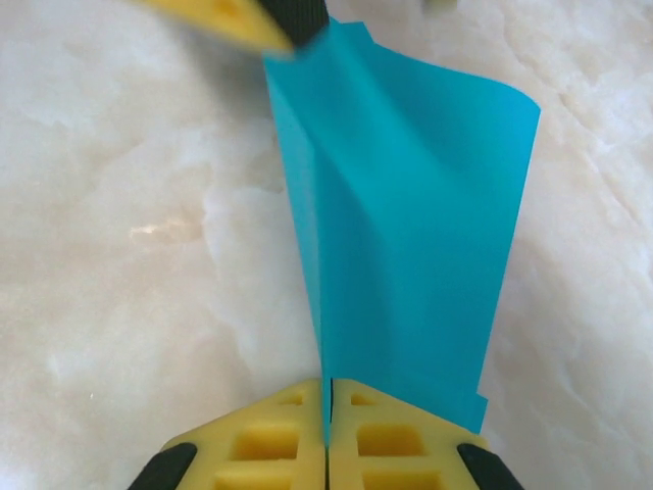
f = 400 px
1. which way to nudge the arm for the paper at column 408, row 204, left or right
right
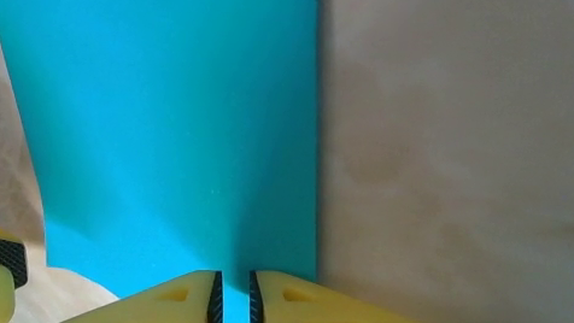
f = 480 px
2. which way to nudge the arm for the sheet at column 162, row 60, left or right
left
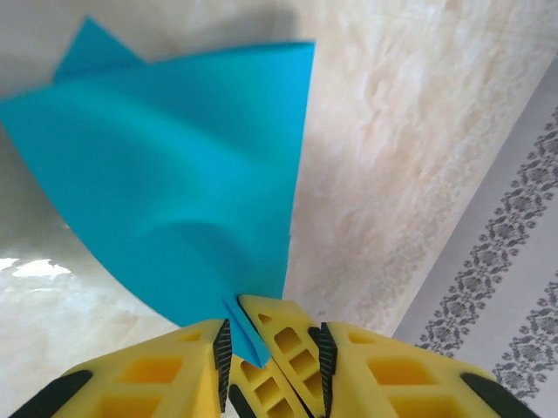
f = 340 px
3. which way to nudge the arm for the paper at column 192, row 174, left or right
left
